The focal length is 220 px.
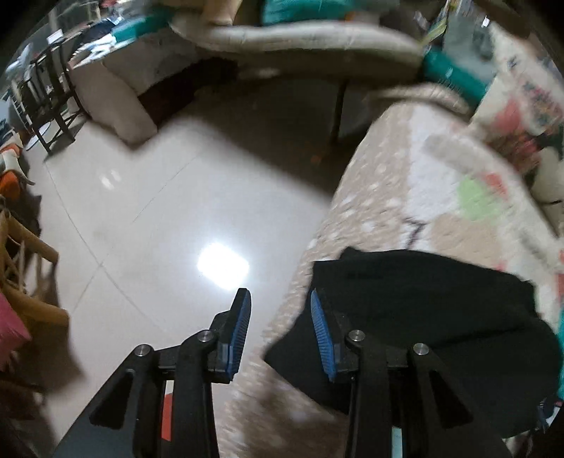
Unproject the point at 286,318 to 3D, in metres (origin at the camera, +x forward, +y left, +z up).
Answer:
(0.181, -0.004, -0.071)

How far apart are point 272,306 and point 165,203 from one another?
1.421 feet

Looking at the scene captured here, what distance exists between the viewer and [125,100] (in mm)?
535

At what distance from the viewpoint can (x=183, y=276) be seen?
0.50 m

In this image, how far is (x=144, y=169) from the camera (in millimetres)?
639

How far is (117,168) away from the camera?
640 mm

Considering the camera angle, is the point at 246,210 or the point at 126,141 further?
the point at 126,141

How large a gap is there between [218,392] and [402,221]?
498 mm

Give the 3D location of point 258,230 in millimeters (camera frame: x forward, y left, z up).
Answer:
(565, 59, 17)

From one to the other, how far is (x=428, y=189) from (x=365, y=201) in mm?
82

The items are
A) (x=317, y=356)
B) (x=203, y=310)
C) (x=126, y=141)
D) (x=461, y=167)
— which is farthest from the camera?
(x=126, y=141)

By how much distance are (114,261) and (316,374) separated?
2.046 feet

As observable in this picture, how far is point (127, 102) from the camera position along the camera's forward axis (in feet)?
1.79

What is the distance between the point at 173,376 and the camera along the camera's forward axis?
62mm

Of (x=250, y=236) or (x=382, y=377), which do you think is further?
(x=250, y=236)

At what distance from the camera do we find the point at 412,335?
4.72 inches

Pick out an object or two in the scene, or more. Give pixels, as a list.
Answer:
- cluttered beige sofa (282, 39)

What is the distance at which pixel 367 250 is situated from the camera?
187 mm
